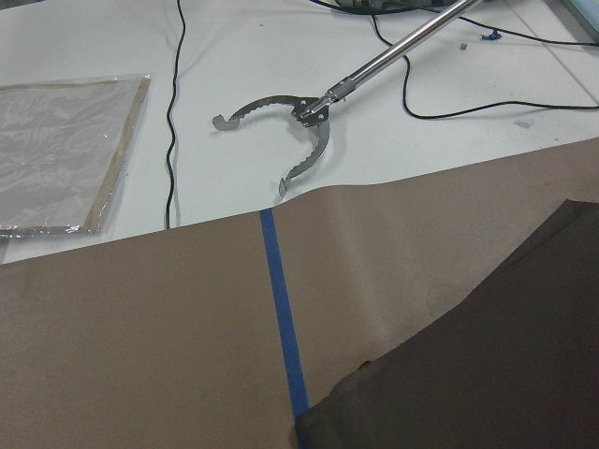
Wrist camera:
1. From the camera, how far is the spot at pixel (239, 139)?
0.553 meters
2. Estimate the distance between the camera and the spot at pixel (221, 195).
0.503 meters
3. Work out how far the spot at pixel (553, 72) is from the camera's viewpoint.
0.562 meters
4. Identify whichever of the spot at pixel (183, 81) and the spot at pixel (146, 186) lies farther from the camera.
the spot at pixel (183, 81)
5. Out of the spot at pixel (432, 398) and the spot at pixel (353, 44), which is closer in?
the spot at pixel (432, 398)
